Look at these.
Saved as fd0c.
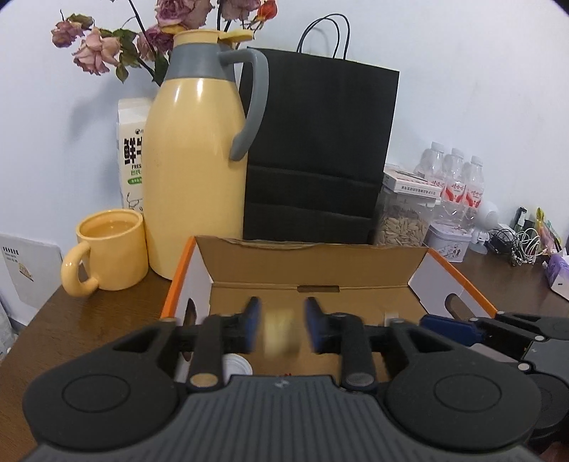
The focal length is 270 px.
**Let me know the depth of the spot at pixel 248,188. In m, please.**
0.435 m

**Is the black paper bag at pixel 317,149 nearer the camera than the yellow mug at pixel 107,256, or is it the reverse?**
the yellow mug

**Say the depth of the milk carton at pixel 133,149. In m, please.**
0.333 m

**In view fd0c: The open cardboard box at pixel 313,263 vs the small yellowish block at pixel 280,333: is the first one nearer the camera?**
no

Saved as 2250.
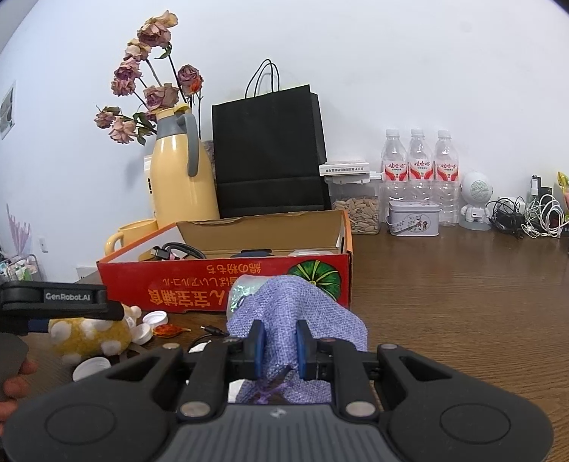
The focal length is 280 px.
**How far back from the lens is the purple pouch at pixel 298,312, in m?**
0.143 m

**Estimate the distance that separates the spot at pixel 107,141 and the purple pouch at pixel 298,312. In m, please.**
1.074 m

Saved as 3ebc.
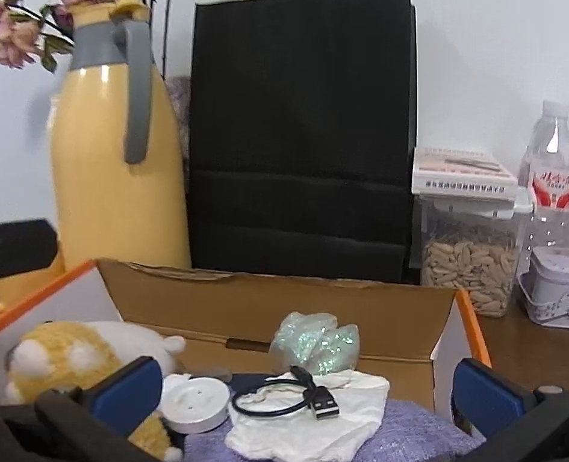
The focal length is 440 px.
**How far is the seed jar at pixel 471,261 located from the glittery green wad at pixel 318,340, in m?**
0.203 m

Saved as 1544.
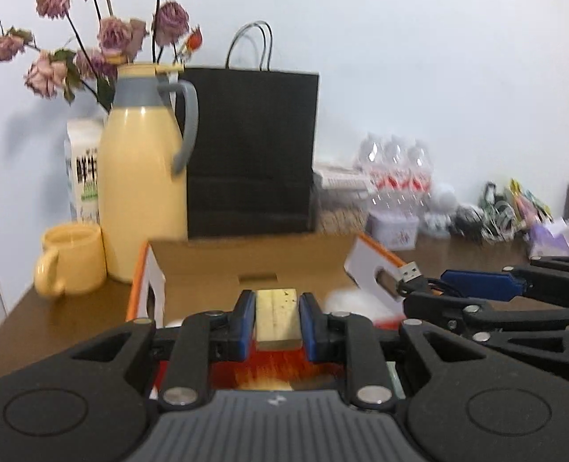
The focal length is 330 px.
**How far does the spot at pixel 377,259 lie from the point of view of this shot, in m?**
0.473 m

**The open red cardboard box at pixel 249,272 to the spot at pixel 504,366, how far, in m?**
0.449 m

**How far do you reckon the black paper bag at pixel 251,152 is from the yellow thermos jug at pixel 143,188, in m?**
0.224 m

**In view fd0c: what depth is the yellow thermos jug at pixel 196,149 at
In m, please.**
0.264 m

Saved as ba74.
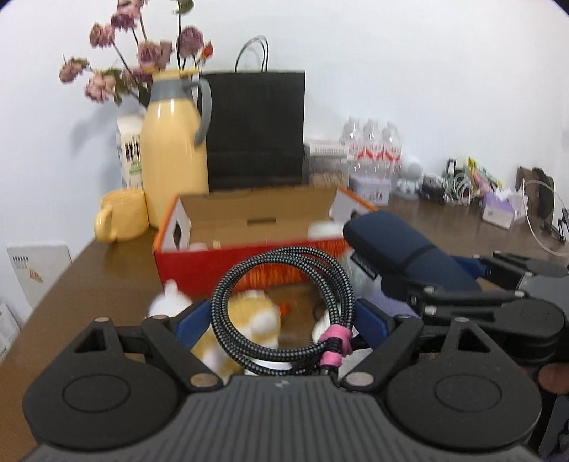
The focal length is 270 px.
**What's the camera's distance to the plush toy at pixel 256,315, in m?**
0.217 m

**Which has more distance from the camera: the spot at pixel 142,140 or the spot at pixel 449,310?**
the spot at pixel 142,140

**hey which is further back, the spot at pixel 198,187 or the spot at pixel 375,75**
the spot at pixel 375,75

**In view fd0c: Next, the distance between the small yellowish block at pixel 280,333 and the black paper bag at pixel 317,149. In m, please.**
0.286 m

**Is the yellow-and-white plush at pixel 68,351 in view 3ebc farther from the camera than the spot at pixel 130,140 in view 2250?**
no

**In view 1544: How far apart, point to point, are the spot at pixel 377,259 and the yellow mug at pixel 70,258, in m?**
0.437 m

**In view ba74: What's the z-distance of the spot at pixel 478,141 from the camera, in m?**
0.776 m

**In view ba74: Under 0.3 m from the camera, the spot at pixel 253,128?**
no

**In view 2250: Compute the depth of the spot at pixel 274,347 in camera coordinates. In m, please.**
0.123 m

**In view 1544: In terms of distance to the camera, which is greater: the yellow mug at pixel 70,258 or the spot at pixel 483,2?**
the spot at pixel 483,2

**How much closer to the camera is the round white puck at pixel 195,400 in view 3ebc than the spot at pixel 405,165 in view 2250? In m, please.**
0.353 m

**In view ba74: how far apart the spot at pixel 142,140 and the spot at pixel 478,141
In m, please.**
1.102 m

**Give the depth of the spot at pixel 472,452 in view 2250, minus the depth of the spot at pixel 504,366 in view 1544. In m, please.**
-0.031 m

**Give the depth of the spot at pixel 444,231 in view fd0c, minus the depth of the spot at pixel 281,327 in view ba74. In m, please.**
0.186 m

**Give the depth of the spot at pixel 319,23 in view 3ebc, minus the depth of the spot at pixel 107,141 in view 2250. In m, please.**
-0.453 m

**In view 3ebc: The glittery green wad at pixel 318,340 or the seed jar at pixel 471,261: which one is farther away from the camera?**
the seed jar

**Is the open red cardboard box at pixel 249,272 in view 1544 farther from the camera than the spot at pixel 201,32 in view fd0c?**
yes

